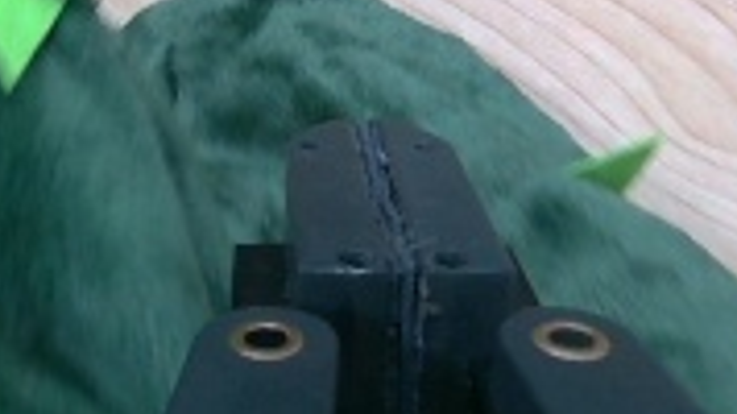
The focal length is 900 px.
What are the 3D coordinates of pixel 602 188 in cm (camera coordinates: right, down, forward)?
(4.3, -0.4, 17.1)

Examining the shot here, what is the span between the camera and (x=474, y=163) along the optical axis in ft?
0.575

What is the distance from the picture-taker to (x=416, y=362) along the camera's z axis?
0.081 metres

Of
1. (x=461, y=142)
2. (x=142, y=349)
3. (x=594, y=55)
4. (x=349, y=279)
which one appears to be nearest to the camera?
(x=349, y=279)

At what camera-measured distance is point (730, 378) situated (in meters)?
0.134

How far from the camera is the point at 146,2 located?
0.286m

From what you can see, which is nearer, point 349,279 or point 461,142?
point 349,279

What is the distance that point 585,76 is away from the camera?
23.6cm

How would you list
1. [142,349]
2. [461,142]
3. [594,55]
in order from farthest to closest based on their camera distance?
[594,55], [461,142], [142,349]

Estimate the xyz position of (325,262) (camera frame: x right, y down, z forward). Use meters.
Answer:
(-0.004, 0.005, 0.080)

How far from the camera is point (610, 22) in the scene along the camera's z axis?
9.64 inches

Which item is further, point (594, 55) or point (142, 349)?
point (594, 55)

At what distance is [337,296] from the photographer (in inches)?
3.12

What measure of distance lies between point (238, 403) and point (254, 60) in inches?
5.28

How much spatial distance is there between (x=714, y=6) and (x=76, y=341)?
191 millimetres

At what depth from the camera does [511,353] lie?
0.231 feet

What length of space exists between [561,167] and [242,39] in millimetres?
72

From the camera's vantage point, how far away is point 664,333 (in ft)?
0.470

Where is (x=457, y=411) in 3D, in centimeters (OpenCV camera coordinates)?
(0.8, 1.8, 8.2)

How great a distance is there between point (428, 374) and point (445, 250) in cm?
1.1

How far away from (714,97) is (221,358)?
0.189 meters

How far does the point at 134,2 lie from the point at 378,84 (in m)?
0.137
